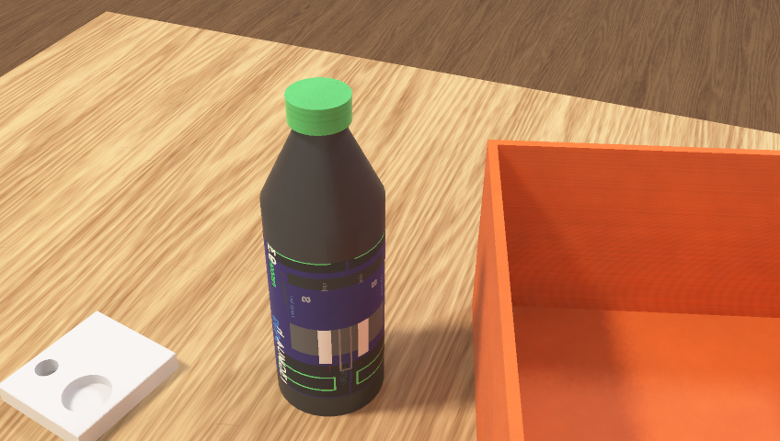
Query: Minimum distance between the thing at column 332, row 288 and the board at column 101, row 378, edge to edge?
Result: 6 centimetres.
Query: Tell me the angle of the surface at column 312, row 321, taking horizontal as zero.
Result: 90°.
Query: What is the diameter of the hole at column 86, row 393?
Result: 3 centimetres.
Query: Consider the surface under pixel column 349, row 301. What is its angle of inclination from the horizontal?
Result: 90°.
